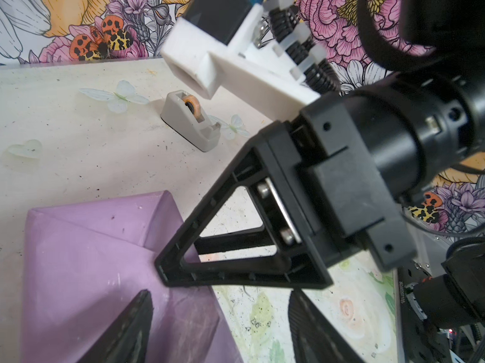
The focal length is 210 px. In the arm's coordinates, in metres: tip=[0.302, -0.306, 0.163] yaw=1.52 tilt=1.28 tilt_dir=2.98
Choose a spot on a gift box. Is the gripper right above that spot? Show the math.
Gift box: at (93, 244)
Going straight down, the gripper lands at: (206, 317)
Error right in the picture ~ -0.061 m
Error up in the picture ~ 0.026 m
Picture right, in the arm's axes = (cos(yaw), sin(yaw)) = (cos(1.52), sin(1.52)) = (0.051, 0.999)
Picture up, in the arm's axes = (-sin(yaw), cos(yaw)) = (-0.999, 0.051)
Move = error right * picture right + error up * picture up = -0.061 * (0.051, 0.999) + 0.026 * (-0.999, 0.051) = (-0.029, -0.060) m
New position = tip + move = (0.302, -0.306) + (-0.029, -0.060) = (0.273, -0.366) m
Length of the move = sqrt((-0.029)**2 + (-0.060)**2) = 0.067 m
Lined up (within 0.02 m)? 0.067 >= 0.02, so no
